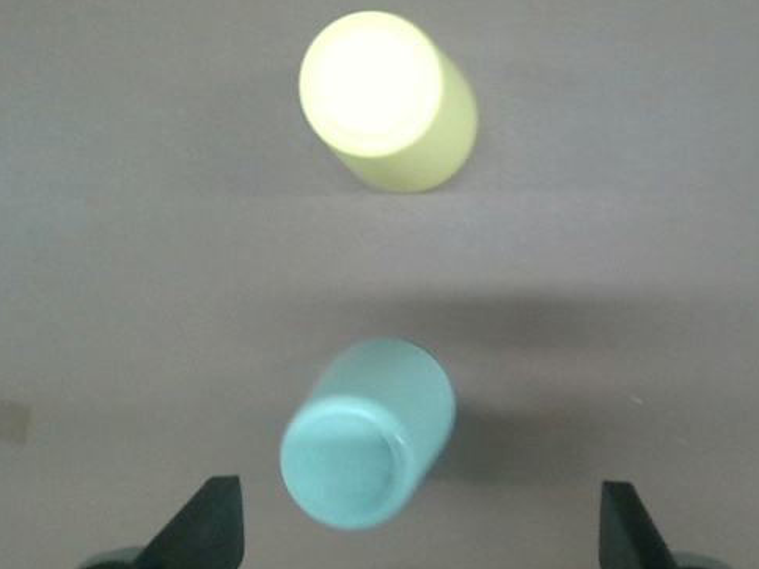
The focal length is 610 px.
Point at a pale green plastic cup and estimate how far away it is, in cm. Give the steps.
Pixel: (371, 428)
Edge pixels: (310, 395), (425, 471)
Size in the image = √((425 - 310)² + (471 - 395)²) = 138 px
Physical size ≈ 5.9 cm
Depth = focal length · physical size / size in the image = 610 · 5.9 / 138 = 26.1 cm
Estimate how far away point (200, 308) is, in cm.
33.2
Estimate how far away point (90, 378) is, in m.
0.339
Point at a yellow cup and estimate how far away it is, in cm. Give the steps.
Pixel: (385, 98)
Edge pixels: (336, 153), (439, 50)
Size in the image = √((439 - 336)² + (153 - 50)²) = 146 px
Physical size ≈ 5.7 cm
Depth = focal length · physical size / size in the image = 610 · 5.7 / 146 = 23.8 cm
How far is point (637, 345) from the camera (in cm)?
32.0
